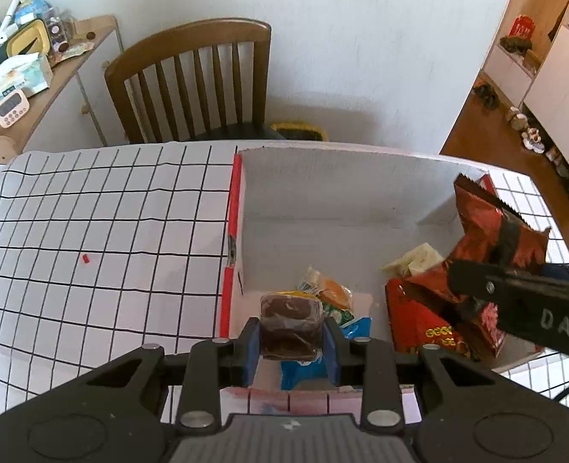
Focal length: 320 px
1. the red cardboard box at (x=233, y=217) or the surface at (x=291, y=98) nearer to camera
the red cardboard box at (x=233, y=217)
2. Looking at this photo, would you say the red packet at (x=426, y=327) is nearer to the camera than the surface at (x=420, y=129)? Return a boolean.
true
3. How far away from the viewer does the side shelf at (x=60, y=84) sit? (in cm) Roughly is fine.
53 cm
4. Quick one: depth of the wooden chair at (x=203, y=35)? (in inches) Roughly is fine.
27 in
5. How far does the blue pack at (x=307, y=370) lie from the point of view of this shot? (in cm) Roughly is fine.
26 cm
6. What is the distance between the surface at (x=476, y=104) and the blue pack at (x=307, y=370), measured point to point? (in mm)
2546 mm
